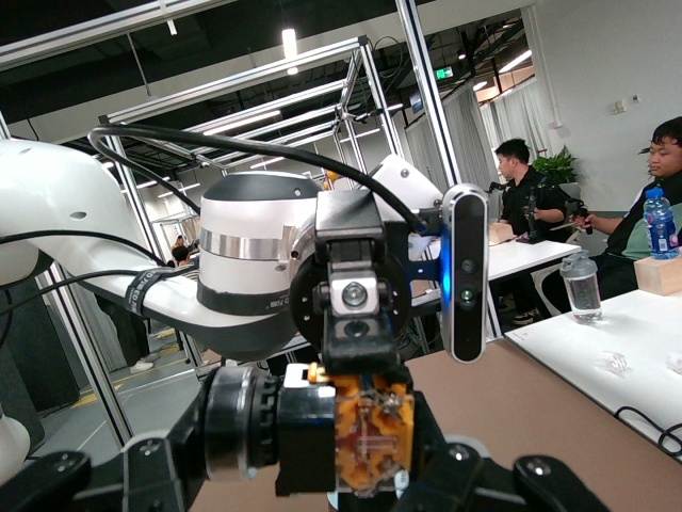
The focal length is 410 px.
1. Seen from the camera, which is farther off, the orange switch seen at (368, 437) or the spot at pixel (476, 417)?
spot at pixel (476, 417)
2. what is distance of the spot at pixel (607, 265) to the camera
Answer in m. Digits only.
1.995
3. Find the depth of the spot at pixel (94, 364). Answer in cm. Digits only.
117.9
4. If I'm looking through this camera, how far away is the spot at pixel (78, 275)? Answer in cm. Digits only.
38.4
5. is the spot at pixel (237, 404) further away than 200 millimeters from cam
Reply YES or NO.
NO.
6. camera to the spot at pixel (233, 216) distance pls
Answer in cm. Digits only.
28.2
